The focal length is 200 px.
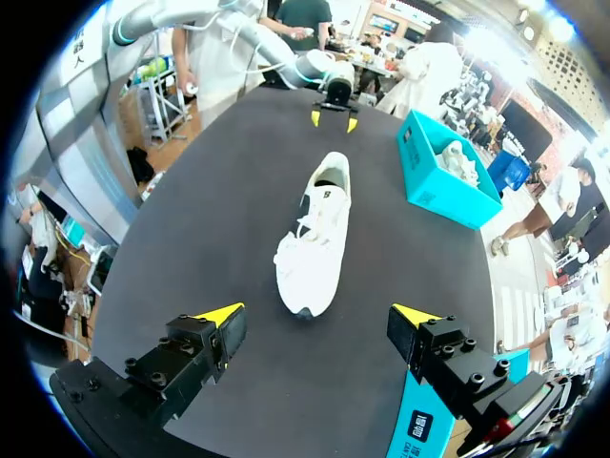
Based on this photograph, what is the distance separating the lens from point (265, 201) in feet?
1.344

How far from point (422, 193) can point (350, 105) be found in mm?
331

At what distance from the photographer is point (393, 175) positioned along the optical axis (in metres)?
0.545

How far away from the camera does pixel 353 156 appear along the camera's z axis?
549mm

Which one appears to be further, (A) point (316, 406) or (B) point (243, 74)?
(B) point (243, 74)

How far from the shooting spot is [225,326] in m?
0.079

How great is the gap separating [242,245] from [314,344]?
21.6 cm

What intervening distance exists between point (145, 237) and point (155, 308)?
0.520 feet

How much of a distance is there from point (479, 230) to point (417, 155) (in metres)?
0.353

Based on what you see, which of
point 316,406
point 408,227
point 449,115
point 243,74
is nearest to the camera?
point 316,406

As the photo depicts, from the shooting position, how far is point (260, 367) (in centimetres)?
25.8

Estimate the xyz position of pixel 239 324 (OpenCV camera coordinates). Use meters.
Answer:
(-0.043, 0.049, 0.095)

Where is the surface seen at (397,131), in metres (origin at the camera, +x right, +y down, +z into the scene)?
(0.334, -0.436, 0.719)

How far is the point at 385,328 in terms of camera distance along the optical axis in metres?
0.327

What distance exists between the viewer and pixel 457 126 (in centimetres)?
291.4

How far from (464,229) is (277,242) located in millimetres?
553

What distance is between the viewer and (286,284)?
0.277 meters

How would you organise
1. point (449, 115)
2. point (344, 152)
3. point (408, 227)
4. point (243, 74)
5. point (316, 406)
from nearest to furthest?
point (316, 406) → point (408, 227) → point (344, 152) → point (243, 74) → point (449, 115)

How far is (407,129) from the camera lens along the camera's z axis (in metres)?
0.579

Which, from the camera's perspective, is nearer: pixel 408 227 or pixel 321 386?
pixel 321 386

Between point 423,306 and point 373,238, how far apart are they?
187 millimetres

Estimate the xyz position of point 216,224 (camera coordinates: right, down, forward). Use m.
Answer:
(-0.201, -0.020, 0.362)

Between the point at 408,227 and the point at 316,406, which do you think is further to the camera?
the point at 408,227
